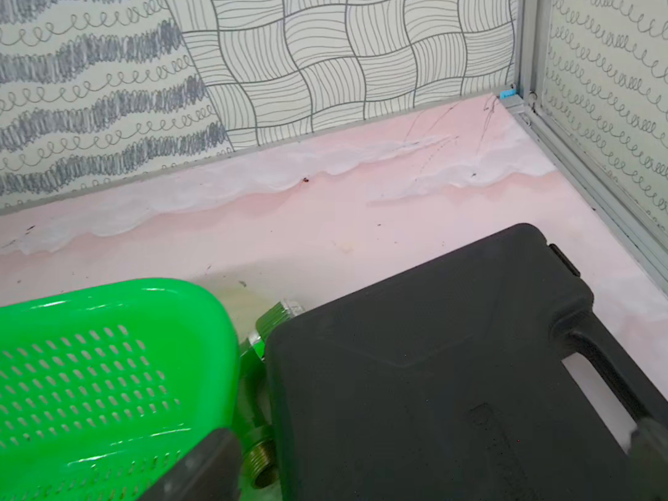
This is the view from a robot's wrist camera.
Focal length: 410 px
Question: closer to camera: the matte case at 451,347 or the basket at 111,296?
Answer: matte case

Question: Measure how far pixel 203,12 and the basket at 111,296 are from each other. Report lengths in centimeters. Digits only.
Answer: 31.2

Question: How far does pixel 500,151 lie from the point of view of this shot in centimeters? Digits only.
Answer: 41.0

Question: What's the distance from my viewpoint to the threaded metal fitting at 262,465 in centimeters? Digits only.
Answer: 25.6

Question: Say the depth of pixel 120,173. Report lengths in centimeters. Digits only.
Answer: 55.8

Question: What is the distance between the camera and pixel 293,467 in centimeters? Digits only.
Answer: 20.4

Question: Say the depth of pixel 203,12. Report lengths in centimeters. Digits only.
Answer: 44.4

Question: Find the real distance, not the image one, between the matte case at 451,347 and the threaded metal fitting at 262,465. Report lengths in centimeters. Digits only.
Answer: 12.3

